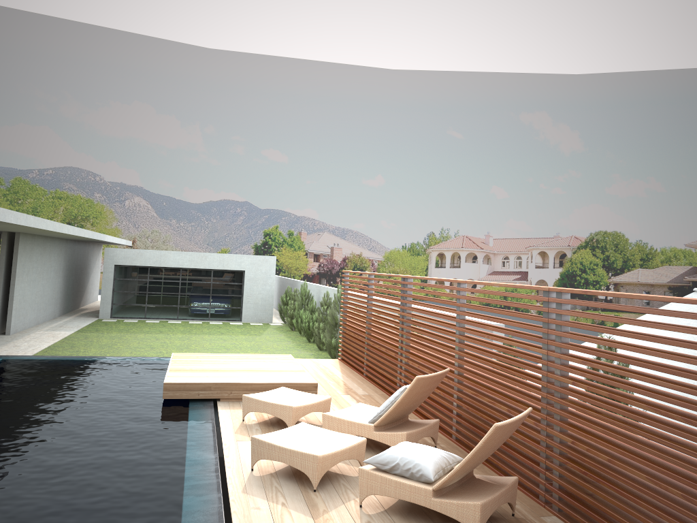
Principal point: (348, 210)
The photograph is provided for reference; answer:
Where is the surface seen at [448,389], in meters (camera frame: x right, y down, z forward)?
(1.11, 1.98, 6.68)

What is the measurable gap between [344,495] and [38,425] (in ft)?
11.8

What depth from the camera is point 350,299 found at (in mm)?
11208

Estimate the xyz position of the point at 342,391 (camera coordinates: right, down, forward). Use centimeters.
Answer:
(-9, 264, 882)

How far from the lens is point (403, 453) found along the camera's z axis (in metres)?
4.58

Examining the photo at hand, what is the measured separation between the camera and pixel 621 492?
394cm

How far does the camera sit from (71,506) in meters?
4.37

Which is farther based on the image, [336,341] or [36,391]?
[336,341]

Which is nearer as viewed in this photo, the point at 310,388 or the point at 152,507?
the point at 152,507

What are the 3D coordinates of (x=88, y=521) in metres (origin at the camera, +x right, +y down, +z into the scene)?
(-1.79, 2.14, 4.15)

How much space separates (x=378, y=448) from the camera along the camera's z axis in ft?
20.1

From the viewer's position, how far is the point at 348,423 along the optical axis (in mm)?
6072

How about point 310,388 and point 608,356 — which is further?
point 310,388

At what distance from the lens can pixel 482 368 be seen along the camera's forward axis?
19.7 feet

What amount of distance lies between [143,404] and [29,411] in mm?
1261

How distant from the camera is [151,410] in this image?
7.20 metres

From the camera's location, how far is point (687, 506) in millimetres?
3494

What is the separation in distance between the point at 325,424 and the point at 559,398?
2.54 m

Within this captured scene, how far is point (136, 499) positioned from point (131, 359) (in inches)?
258

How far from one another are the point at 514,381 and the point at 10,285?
1659cm

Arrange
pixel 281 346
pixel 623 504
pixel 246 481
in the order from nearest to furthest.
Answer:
pixel 623 504, pixel 246 481, pixel 281 346

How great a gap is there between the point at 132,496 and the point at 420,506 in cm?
222

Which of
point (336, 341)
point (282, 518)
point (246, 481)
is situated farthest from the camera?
point (336, 341)
